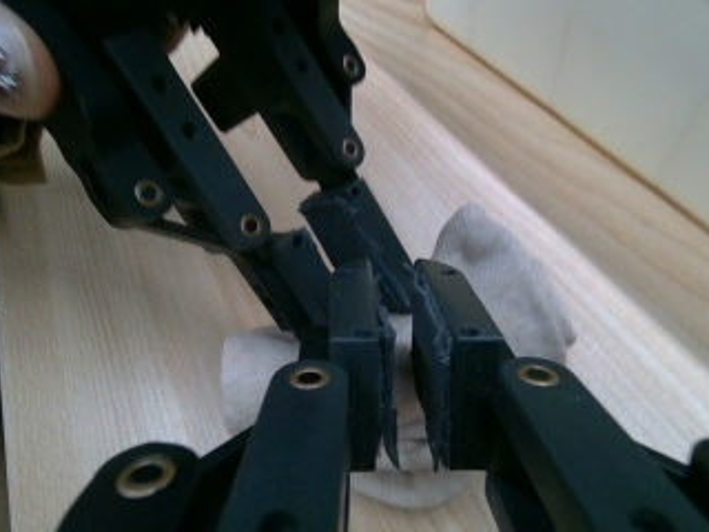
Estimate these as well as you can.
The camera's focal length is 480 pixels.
- Which one is farther, camera-wise: the spot at pixel (94, 52) or the spot at pixel (475, 171)?
- the spot at pixel (475, 171)
- Depth of the spot at pixel (696, 38) from the viewer? Round it. Say it as you would aloud.
- fourteen centimetres
- Looking at this photo, what's the depth of the spot at pixel (34, 426)? Round it. Say it as you would aloud.
- sixteen centimetres
- Does the spot at pixel (9, 329) fall at a range of less than 10 centimetres from the camera? Return a boolean.
- false
- Determine whether the spot at pixel (264, 69) or the spot at pixel (490, 72) is closer to the camera.
- the spot at pixel (264, 69)
